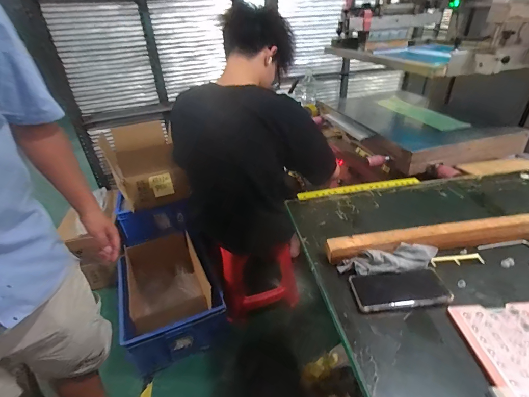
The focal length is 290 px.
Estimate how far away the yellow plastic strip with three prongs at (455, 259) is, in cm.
60.2
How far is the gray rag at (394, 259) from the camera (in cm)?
58.0
